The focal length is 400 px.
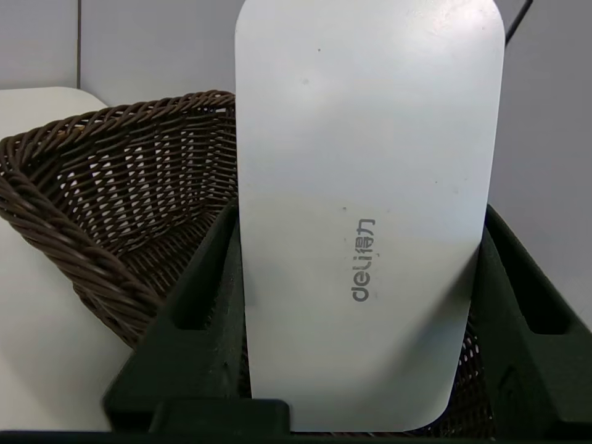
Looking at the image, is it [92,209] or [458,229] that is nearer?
[458,229]

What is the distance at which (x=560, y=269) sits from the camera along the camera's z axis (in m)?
0.252

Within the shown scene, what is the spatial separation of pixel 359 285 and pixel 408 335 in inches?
0.90

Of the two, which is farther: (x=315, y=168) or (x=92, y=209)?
(x=92, y=209)

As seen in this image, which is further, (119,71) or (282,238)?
(119,71)

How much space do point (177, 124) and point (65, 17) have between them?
0.241 m

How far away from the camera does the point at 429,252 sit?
11.0cm

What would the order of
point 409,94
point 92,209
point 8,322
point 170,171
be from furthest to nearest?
point 170,171 → point 92,209 → point 8,322 → point 409,94

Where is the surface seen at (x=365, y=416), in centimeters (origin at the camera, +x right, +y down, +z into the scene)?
(2.2, 6.2, 12.6)

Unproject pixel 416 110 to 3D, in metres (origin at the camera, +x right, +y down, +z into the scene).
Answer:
(0.031, -0.028, 0.100)

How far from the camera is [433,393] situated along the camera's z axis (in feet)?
0.405

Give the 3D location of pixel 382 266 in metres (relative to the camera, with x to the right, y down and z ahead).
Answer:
(0.024, 0.013, 0.111)

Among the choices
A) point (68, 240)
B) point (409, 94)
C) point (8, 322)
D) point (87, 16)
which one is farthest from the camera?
point (87, 16)

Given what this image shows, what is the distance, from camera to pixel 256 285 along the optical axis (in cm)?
11.4

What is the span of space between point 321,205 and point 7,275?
25.4 centimetres

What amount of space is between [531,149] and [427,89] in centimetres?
18.0

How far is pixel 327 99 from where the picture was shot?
0.329 ft

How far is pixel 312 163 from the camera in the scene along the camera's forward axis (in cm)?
10.4

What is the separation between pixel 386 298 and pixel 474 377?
191 mm

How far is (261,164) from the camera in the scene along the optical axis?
0.346ft

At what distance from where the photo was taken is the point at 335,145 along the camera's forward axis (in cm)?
10.3

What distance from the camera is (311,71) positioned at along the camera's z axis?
99 mm

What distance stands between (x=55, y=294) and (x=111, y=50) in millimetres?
288
